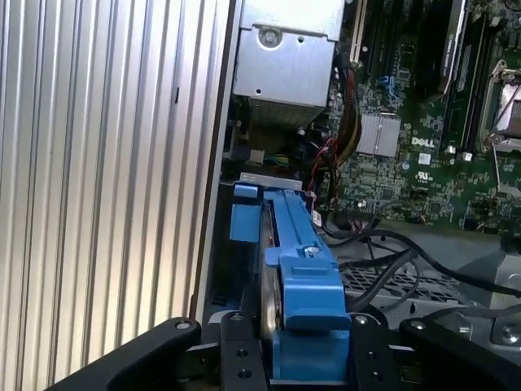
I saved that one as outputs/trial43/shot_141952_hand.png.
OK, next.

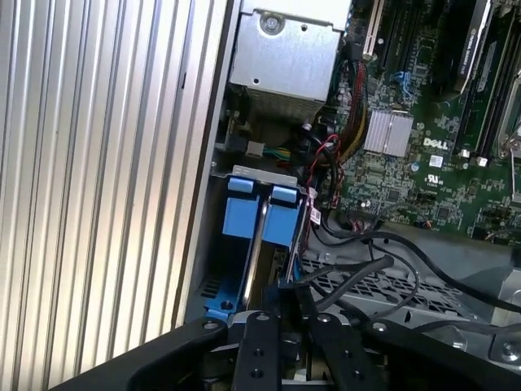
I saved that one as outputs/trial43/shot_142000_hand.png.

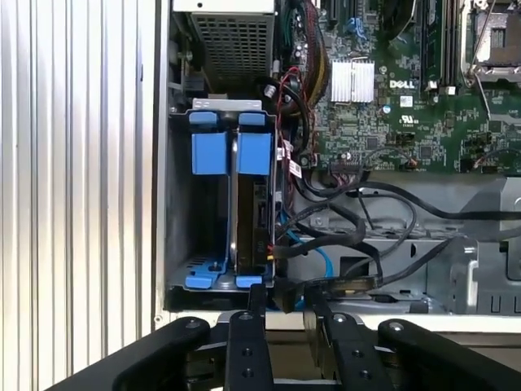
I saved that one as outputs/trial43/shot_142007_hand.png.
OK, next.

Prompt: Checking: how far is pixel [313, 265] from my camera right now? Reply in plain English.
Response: That's 269 millimetres.

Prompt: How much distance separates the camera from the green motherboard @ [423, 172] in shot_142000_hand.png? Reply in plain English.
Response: Close to 352 millimetres.

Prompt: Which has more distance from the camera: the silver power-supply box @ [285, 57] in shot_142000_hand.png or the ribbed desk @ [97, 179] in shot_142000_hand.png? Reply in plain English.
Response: The ribbed desk is the farther one.

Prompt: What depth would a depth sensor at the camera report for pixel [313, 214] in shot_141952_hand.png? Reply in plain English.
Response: About 318 millimetres.

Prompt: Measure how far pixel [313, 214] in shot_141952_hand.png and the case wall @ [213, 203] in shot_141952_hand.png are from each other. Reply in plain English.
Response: I'd say 131 millimetres.

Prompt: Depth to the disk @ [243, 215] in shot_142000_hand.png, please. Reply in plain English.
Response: The camera is 224 millimetres from the disk @ [243, 215] in shot_142000_hand.png.

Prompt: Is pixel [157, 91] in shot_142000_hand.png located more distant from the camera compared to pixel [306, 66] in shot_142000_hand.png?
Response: Yep

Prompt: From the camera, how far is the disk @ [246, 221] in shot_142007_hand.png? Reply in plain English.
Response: I'd estimate 217 millimetres.

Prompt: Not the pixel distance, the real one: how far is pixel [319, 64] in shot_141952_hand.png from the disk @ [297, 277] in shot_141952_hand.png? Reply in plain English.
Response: Looks like 161 millimetres.

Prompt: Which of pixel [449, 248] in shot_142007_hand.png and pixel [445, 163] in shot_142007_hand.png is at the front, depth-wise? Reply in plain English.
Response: Looks like pixel [449, 248] in shot_142007_hand.png.

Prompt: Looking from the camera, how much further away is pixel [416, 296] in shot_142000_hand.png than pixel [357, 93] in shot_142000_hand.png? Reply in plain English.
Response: The gap is 43 millimetres.

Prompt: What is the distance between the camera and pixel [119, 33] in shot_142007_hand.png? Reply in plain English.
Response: About 359 millimetres.

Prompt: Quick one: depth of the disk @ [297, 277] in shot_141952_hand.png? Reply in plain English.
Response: Roughly 106 millimetres.

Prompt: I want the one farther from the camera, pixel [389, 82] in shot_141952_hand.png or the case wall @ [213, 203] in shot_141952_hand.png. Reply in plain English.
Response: Pixel [389, 82] in shot_141952_hand.png, by depth.

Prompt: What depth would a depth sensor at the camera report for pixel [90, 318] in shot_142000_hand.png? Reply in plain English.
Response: 393 millimetres from the camera.

